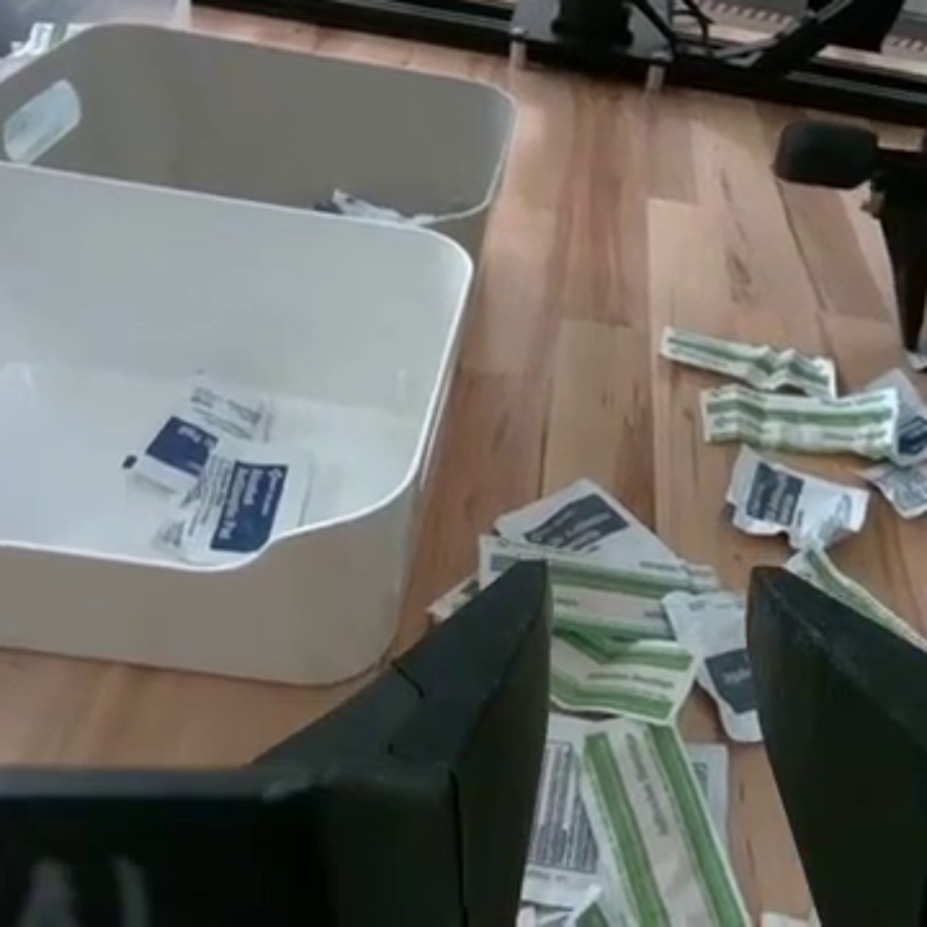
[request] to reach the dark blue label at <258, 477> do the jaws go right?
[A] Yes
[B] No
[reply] B
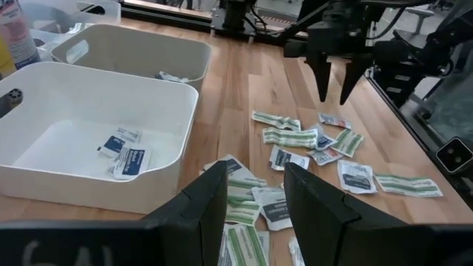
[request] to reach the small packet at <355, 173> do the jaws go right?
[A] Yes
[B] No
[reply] A
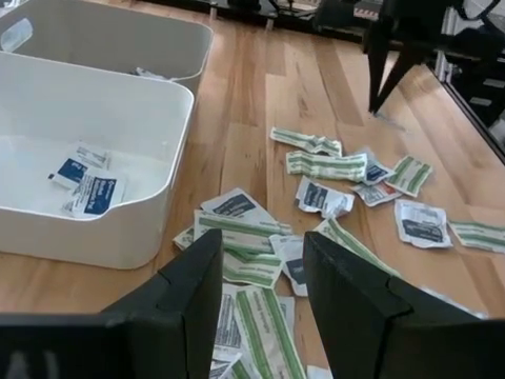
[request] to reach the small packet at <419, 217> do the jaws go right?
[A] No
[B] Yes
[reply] B
